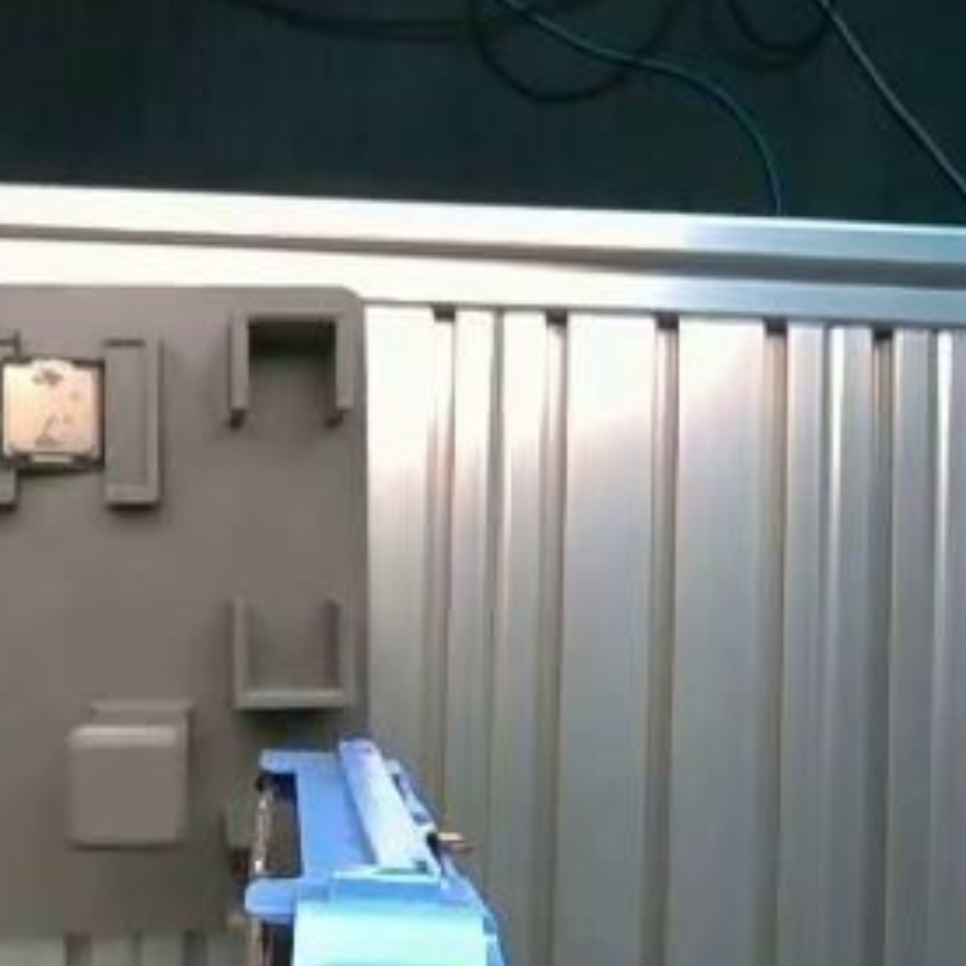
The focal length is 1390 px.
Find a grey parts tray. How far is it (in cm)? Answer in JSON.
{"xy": [57, 565], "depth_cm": 46.0}
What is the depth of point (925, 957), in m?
0.48
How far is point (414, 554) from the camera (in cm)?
47.9
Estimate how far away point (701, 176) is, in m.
1.34
